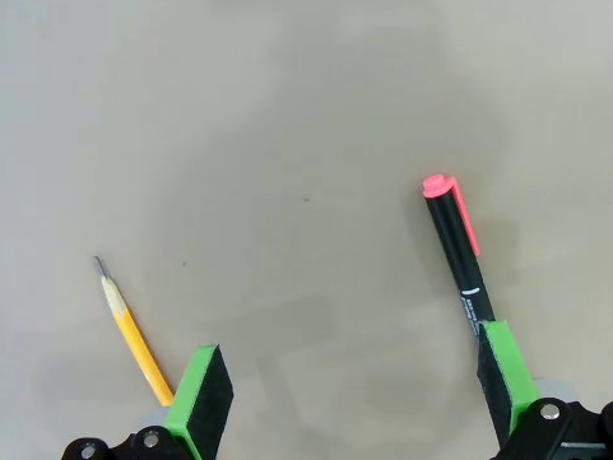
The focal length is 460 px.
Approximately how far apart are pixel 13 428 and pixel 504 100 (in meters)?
0.320

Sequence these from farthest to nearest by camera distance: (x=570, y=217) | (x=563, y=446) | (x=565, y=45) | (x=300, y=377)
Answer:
(x=300, y=377) → (x=570, y=217) → (x=565, y=45) → (x=563, y=446)

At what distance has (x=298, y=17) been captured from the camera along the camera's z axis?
0.504ft

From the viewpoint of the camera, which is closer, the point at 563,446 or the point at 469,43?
the point at 563,446

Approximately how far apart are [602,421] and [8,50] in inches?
9.50

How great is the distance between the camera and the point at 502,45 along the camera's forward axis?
153 millimetres

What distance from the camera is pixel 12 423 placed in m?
0.228

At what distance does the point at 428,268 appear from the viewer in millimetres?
183

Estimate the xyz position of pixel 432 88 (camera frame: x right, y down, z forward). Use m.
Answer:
(0.046, -0.052, 0.160)

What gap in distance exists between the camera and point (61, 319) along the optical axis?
7.84 inches

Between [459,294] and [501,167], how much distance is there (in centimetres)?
5.5

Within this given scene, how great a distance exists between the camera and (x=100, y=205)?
180mm

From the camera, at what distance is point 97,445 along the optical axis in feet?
0.316

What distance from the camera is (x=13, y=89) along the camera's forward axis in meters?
0.164

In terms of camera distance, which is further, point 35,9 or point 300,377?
point 300,377

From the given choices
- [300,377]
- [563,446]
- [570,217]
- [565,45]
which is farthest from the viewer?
[300,377]

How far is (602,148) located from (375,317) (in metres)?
0.121

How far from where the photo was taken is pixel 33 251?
188 mm

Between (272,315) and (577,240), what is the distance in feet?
0.447

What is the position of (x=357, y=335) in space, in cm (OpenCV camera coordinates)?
(2.1, 4.5, 19.4)

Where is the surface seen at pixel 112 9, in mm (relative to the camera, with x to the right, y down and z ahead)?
(-76, -84, 154)

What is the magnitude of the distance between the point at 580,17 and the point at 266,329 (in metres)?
0.184
